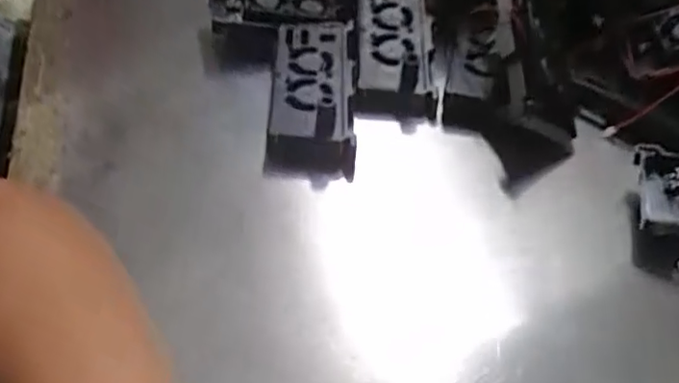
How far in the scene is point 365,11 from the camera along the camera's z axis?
584 mm

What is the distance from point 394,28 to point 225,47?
0.157 m

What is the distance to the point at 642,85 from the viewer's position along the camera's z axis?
494 mm

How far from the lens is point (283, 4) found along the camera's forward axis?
0.582m

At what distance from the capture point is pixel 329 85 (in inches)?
20.00

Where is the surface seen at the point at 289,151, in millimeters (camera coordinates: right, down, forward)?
(-38, -30, 478)

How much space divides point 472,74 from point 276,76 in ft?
0.548

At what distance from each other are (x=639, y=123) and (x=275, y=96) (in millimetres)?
284

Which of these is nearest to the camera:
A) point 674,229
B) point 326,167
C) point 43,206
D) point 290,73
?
point 43,206

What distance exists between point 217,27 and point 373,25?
0.144 metres

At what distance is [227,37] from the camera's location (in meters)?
0.578

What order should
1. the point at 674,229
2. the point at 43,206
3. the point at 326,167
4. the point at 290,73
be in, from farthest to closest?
the point at 290,73
the point at 326,167
the point at 674,229
the point at 43,206

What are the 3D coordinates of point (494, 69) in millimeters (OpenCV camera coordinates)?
(126, -99, 511)

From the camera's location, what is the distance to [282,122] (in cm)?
47.8

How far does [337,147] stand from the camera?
46.9 centimetres

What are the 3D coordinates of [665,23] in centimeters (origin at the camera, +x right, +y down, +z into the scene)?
(26.1, -13.4, 50.4)

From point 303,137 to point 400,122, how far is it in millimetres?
101

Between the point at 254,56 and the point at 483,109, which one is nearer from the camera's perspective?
the point at 483,109

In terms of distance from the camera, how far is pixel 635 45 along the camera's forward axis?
1.706ft

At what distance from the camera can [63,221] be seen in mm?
347

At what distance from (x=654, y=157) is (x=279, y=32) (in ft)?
1.030

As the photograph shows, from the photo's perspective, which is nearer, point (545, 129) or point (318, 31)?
point (545, 129)
